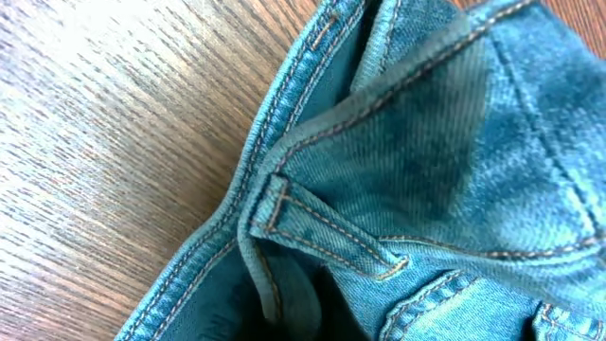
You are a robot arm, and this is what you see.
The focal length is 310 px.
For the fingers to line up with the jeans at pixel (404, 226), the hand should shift three centimetres right.
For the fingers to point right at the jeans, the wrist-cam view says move up.
